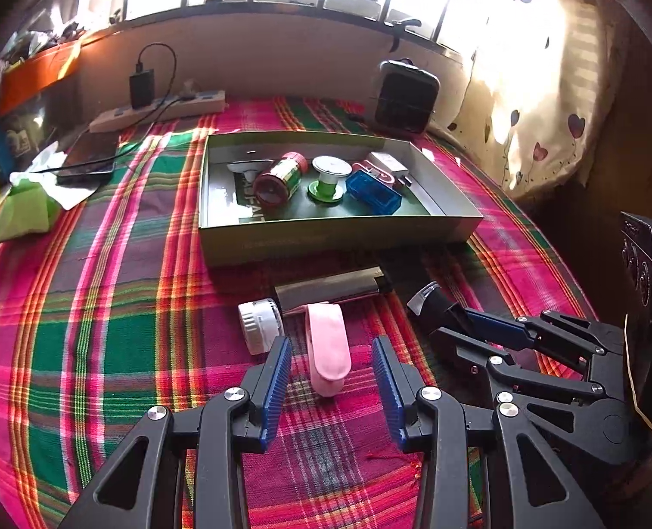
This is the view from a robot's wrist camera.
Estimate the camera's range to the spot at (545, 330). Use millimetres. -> 120 millimetres
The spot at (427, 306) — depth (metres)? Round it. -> 0.16 metres
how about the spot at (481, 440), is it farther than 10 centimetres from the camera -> No
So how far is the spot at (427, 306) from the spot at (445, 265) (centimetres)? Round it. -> 7 centimetres
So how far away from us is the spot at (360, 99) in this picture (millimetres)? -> 525 millimetres
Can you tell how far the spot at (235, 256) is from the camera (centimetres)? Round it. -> 16 centimetres
